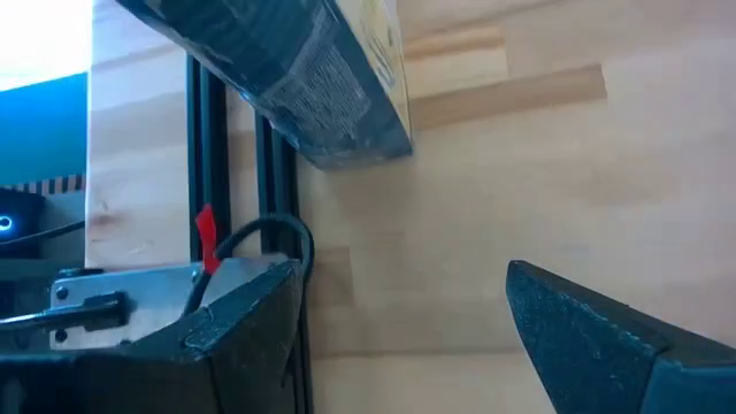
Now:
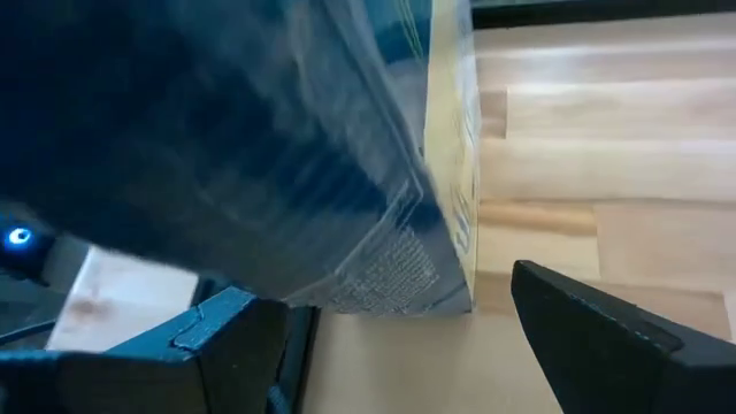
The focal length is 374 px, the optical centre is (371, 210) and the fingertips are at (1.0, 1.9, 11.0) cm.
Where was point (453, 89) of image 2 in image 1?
out of view
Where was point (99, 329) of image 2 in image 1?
[122, 233]
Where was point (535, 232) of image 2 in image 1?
[454, 54]
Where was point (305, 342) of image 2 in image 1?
[289, 177]
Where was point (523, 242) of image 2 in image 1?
[446, 64]
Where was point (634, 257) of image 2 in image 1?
[535, 53]
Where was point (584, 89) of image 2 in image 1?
out of view
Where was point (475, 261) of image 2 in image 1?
[405, 92]
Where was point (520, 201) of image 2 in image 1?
[440, 31]
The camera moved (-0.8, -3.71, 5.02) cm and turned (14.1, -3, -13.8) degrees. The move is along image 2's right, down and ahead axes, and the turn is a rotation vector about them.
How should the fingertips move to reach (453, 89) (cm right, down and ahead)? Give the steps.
Match in image 1: out of view, so can't triangulate
Depth by eye ≈ 12.6 cm
Right of the camera = (x − centre x) × depth ÷ focal length = (453 − 371) × 12.6 ÷ 374 = 2.8 cm
Down from the camera = (y − centre y) × depth ÷ focal length = (89 − 210) × 12.6 ÷ 374 = -4.1 cm
Offset = (right, down, depth) − fingertips = (2.8, -4.1, 12.6) − (1.0, 1.9, 11.0) = (1.8, -6.0, 1.6) cm
Between the fingers? no
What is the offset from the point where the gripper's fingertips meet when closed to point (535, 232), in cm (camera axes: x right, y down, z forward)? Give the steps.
Match in image 1: (454, 54)
Lens distortion: small
With the camera's turn undone = (454, 54) rotated by (-14.1, 3, 13.8) degrees = (492, 176)
Parallax in y = 176 − 232 = -56 px
Pixels from centre = 176 − 210 = -34 px
Depth = (focal length × move down − pixels from centre × move ahead) ÷ parallax = (374 × (-3.71) − (-34) × 5.02) ÷ (-56) = (-1387.54 − (-170.68)) ÷ (-56) = -1216.86 ÷ (-56) = 21.7 cm
Right of the camera = (x − centre x) × depth ÷ focal length = (535 − 371) × 21.7 ÷ 374 = 9.5 cm
Down from the camera = (y − centre y) × depth ÷ focal length = (232 − 210) × 21.7 ÷ 374 = 1.3 cm
Offset = (right, down, depth) − fingertips = (9.5, 1.3, 21.7) − (1.0, 1.9, 11.0) = (8.5, -0.6, 10.7) cm
Between the fingers? no
